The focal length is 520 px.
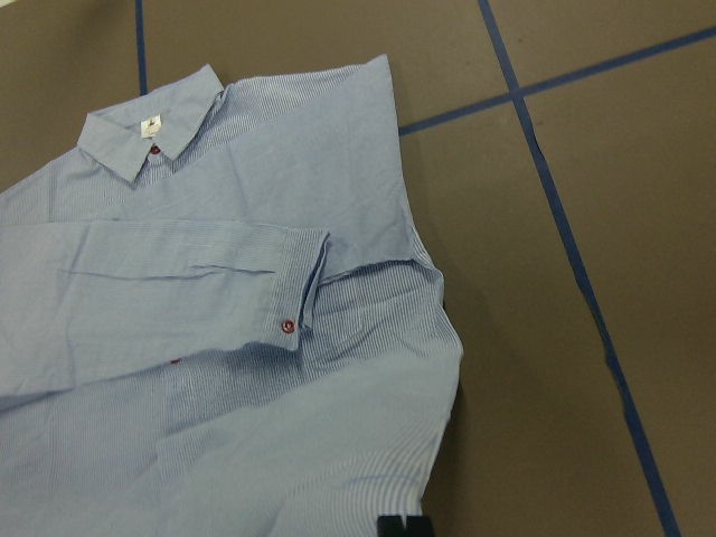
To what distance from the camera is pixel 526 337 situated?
42.4 cm

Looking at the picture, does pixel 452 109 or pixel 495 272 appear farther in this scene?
pixel 452 109

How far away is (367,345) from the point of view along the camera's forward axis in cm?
45.3

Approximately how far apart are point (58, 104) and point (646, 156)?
2.174 ft

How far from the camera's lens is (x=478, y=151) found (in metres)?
0.484

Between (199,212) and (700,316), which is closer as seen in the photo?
(700,316)

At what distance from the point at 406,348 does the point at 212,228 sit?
0.236 metres

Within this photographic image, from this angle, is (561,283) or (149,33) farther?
(149,33)

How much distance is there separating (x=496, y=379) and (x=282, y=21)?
1.498ft

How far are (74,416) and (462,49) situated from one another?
0.529 meters

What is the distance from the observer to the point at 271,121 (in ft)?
1.808

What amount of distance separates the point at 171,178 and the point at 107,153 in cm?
10.0

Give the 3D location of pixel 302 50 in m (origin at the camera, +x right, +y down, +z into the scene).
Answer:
(-0.063, -0.239, 0.573)

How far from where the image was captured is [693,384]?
0.385m

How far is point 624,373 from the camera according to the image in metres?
0.398

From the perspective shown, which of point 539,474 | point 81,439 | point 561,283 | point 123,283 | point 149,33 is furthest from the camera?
point 149,33

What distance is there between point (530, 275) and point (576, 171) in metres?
0.104

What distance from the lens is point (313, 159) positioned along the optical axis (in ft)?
1.716

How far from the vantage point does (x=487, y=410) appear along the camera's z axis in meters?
0.414

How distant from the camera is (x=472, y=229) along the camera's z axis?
0.462 m

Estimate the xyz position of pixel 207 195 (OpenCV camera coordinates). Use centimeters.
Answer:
(-15.9, -7.5, 54.1)

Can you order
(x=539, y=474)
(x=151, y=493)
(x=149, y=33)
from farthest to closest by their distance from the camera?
(x=149, y=33), (x=151, y=493), (x=539, y=474)

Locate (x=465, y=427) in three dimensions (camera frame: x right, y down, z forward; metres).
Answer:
(0.085, 0.129, 0.414)
